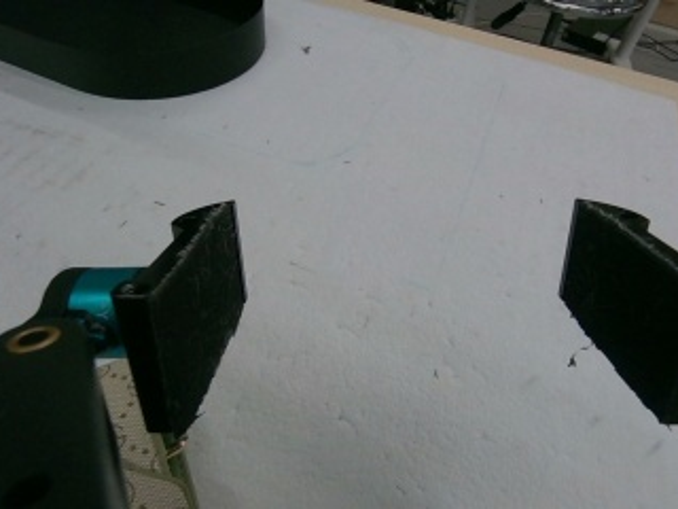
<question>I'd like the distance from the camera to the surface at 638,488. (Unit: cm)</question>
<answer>It's about 15.6cm away.</answer>
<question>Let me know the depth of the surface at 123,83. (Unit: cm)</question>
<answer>Close to 28.6cm.</answer>
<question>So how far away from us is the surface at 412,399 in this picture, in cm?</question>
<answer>Around 17.5cm.</answer>
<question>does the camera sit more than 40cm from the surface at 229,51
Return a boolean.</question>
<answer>False</answer>
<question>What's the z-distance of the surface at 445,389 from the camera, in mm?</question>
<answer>That's 178mm.</answer>
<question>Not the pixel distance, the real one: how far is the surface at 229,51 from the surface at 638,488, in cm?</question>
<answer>Roughly 31.3cm in a straight line.</answer>
